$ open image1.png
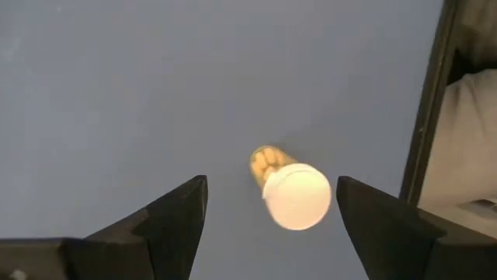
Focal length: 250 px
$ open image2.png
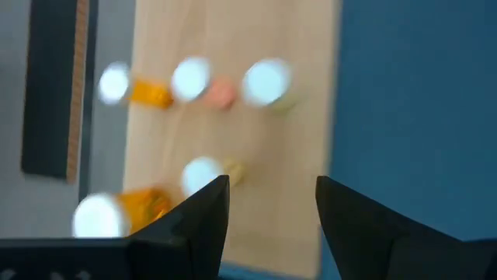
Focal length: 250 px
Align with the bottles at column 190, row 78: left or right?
left
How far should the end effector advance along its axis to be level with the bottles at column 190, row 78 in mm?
76 mm
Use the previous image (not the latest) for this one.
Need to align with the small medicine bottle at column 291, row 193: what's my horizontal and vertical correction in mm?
7 mm right and 1 mm down
